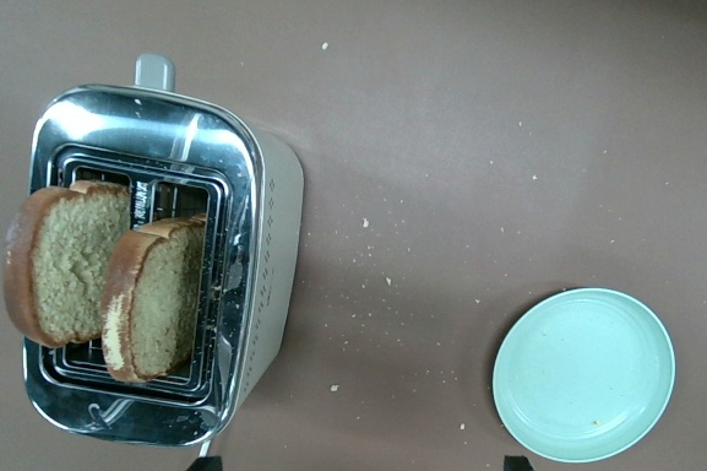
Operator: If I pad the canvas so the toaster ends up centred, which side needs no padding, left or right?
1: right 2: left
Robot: 1
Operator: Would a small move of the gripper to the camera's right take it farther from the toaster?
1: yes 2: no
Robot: 1
